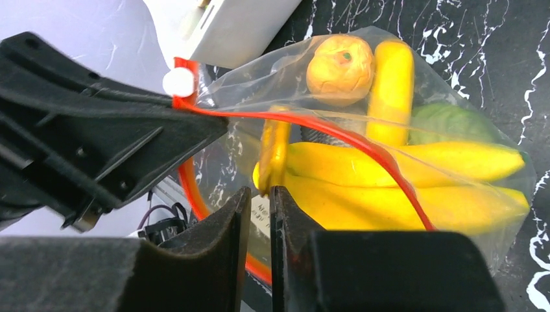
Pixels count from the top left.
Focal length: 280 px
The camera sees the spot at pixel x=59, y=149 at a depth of 5.9 inches.
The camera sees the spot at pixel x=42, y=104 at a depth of 5.4 inches.
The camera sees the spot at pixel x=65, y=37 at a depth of 22.0 inches.
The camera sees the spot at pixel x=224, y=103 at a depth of 6.5 inches.
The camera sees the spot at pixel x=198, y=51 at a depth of 15.2 inches.
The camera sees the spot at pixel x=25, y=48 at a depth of 5.8 inches.
